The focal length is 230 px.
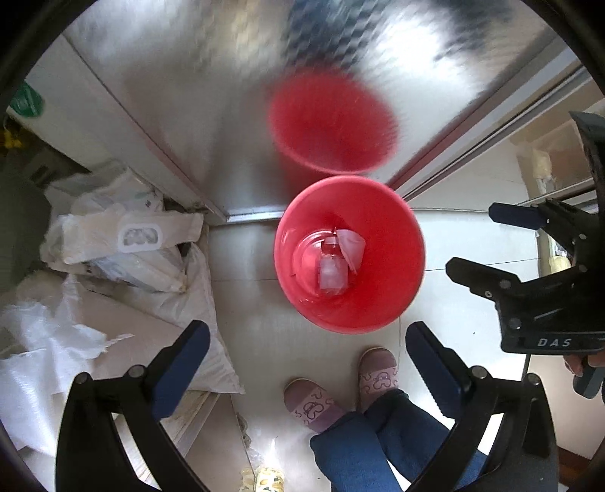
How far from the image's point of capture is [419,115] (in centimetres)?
16.9

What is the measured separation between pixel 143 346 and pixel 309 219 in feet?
1.062

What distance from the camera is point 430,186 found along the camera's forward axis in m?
0.348

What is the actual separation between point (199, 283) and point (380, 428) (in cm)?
45.6

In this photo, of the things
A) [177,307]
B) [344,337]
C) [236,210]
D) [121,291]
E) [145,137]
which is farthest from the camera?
[344,337]

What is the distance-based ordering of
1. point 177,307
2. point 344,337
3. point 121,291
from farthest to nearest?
point 344,337, point 177,307, point 121,291

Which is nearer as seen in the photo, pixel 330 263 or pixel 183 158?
pixel 183 158

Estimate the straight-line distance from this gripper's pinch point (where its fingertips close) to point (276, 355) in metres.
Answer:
0.437

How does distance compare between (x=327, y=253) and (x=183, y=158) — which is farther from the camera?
(x=327, y=253)

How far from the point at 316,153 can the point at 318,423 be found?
1.773 ft

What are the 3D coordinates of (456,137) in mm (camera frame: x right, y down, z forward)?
(167, -128, 192)

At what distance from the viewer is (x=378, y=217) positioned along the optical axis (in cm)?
35.9

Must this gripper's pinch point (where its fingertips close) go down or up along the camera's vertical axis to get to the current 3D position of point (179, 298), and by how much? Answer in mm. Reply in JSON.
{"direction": "down", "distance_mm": 39}

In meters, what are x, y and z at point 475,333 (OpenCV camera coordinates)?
(0.538, 0.254, 0.554)

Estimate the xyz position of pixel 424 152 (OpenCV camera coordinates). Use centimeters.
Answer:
(14.8, -12.6, 24.2)

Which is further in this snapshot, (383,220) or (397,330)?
(397,330)

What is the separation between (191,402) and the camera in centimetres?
29.8

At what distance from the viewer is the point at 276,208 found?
0.455m

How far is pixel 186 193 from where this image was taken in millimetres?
286

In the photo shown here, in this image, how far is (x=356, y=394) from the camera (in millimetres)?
506

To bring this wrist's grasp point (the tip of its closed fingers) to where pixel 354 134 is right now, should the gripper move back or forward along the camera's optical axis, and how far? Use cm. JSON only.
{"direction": "forward", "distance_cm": 7.9}

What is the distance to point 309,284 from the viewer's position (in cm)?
47.2

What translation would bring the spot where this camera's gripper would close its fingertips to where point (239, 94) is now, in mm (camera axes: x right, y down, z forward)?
(-50, -153, 8)

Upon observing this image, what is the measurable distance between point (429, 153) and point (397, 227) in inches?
5.07

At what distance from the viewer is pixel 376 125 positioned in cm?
19.2

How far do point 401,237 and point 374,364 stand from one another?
1.039 feet

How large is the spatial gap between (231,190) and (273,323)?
31.8 centimetres
